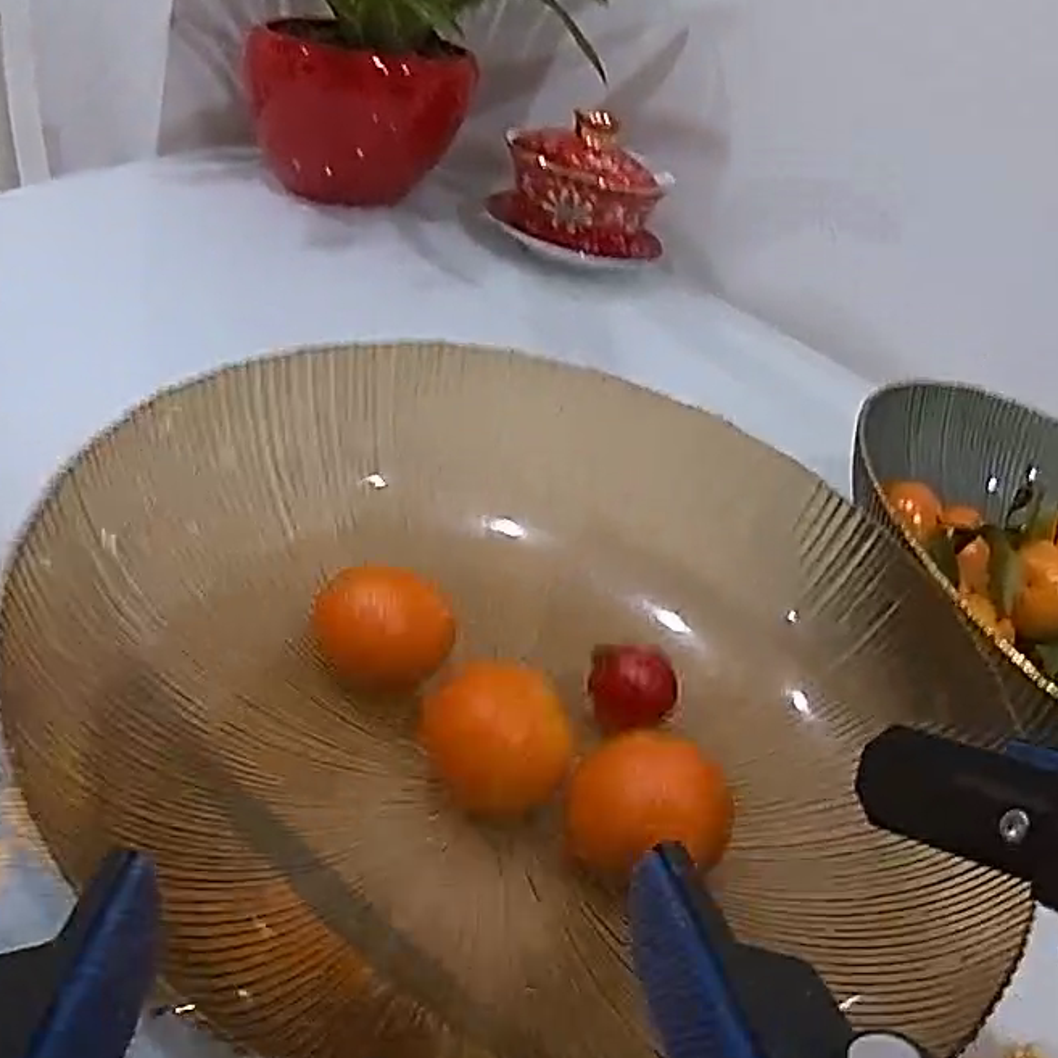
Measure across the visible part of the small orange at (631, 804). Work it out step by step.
Physical span: about 4.3 cm
Edges: (566, 812), (731, 794)
Span in pixels = sqrt((731 - 566)^2 + (812 - 794)^2) = 166 px
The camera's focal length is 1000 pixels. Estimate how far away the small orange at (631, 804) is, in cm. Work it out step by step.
Distance from the camera = focal length * physical span / span in pixels = 1000 * 4.3 / 166 = 25.9 cm
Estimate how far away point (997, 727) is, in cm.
24.4
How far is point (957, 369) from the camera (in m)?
0.546
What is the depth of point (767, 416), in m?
0.514
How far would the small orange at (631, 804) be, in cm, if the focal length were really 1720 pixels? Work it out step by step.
Distance from the camera = focal length * physical span / span in pixels = 1720 * 4.3 / 166 = 44.6 cm
